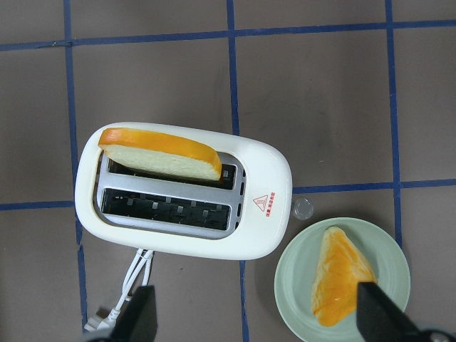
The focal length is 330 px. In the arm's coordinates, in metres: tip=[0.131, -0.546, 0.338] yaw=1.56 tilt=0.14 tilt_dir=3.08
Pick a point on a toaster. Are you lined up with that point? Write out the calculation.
Toaster: at (231, 217)
Where the gripper would land: (241, 233)
Offset right in the image: about -0.009 m
Offset up in the image: about 0.015 m
Image right, in the arm's axes = (cos(yaw), sin(yaw)) = (cos(1.56), sin(1.56)) = (0.011, 1.000)
Image up, in the arm's axes = (-sin(yaw), cos(yaw)) = (-1.000, 0.011)
Move = offset right * image right + offset up * image up = -0.009 * (0.011, 1.000) + 0.015 * (-1.000, 0.011) = (-0.015, -0.009) m
Goal = tip + move = (0.131, -0.546) + (-0.015, -0.009) = (0.116, -0.555) m
Length of the move = sqrt((-0.015)^2 + (-0.009)^2) = 0.017 m
Lined up (within 0.02 m)? 0.017 < 0.02, so yes
